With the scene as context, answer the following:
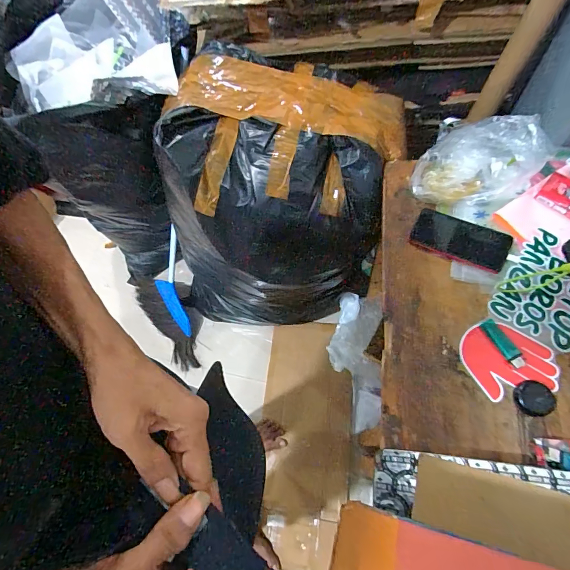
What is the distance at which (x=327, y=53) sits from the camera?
0.977 metres

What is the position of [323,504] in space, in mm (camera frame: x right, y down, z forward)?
(118, 677, 1093)

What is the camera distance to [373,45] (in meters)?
0.958

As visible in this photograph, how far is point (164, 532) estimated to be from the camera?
230mm

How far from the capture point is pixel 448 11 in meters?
0.883

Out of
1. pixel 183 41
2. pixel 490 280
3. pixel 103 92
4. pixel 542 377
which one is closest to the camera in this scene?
pixel 542 377

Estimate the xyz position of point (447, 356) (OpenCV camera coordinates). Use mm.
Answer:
(246, 108, 544)

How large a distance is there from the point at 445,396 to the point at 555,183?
0.424m

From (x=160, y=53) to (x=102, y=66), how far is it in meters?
0.161

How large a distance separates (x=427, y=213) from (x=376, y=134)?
188 millimetres

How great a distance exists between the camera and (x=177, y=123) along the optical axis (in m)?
0.695

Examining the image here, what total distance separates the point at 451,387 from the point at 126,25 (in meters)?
1.176

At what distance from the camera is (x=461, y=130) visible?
58.7 cm

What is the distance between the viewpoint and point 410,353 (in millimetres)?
552

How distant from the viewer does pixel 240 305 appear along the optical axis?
1.199m

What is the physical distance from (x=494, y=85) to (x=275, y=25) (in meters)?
0.588

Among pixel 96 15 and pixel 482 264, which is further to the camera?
pixel 96 15

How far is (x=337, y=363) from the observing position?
1238mm

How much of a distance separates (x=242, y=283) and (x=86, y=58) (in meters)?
0.667

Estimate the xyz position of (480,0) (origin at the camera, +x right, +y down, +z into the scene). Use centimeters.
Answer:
(45.8, -67.0, 85.4)

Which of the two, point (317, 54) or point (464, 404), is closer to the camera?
point (464, 404)

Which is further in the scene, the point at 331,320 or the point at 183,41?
the point at 331,320

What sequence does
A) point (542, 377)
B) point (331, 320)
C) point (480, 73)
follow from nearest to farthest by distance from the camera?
1. point (542, 377)
2. point (480, 73)
3. point (331, 320)
